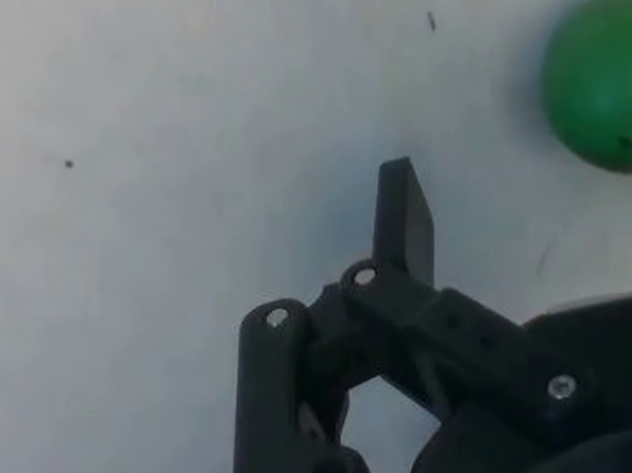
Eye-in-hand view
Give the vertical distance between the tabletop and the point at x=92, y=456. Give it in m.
The point at x=92, y=456 is 0.000 m above the tabletop.
